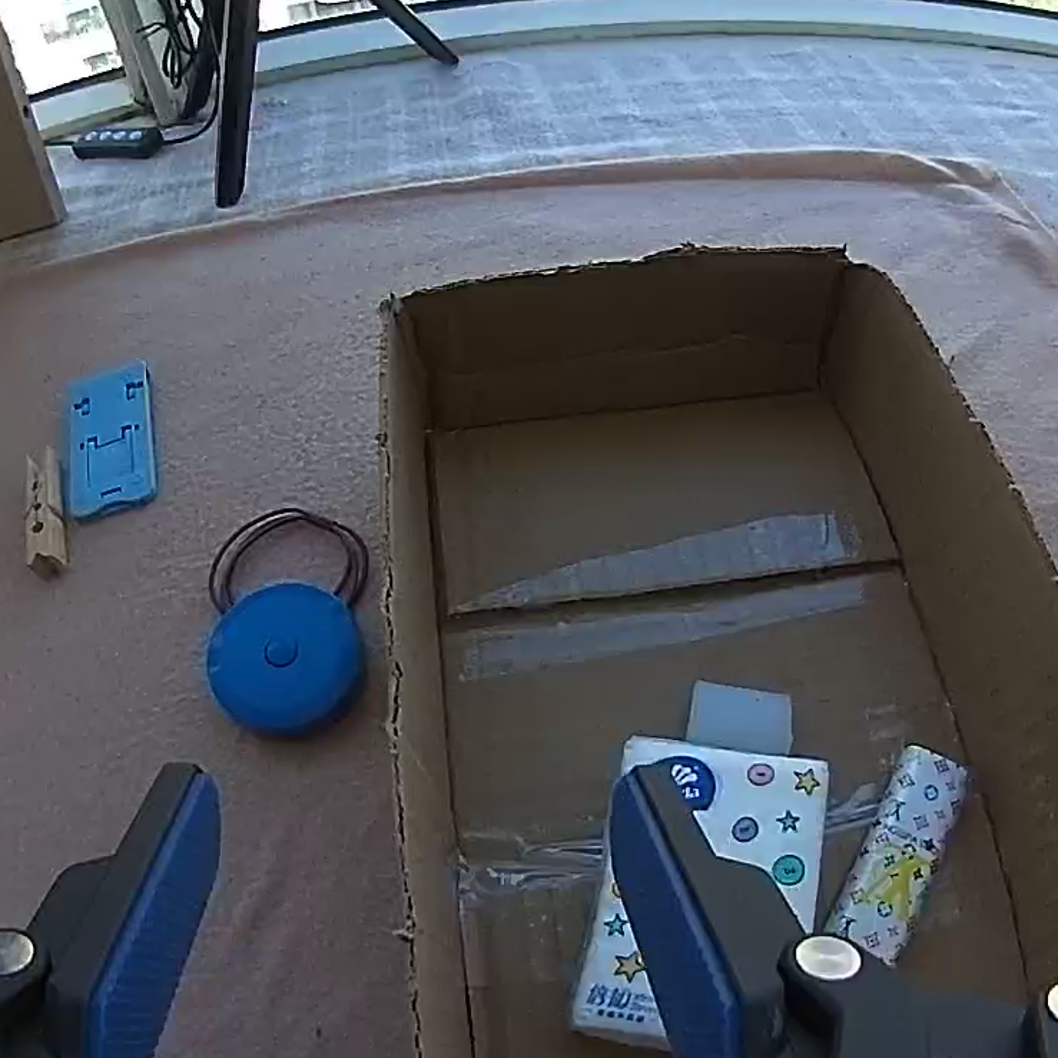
Input: How wide do my fingers need to spread to hold the tape measure in m? Answer in JSON.
Output: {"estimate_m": 0.045}
Input: The cardboard box at [657, 476] and the tape measure at [282, 644]: distance in m? Answer in JSON.
Output: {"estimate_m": 0.138}
Input: If I'm looking through this camera, how far away is the cardboard box at [657, 476] in m? Answer in JSON.
Output: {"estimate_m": 0.295}
